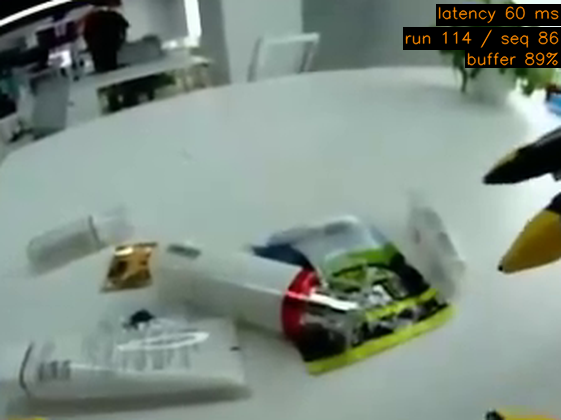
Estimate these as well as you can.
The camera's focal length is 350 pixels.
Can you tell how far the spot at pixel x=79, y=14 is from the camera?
It's roughly 388.4 centimetres from the lens.

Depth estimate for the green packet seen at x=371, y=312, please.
It's 24.6 centimetres away.

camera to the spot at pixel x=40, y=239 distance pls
32.4 centimetres or so.

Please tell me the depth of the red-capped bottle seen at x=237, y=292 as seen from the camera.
23.6 centimetres or so.

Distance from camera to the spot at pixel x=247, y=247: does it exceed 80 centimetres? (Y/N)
N.

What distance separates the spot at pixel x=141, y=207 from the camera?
The spot at pixel x=141, y=207 sits about 41.8 centimetres away.

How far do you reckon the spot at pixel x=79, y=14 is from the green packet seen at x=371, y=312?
It comes to 548.0 centimetres.

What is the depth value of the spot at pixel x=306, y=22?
Roughly 348.4 centimetres.

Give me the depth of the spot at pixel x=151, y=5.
Approximately 437.1 centimetres.

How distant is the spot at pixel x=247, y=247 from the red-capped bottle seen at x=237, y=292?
About 9.6 centimetres, straight-line.

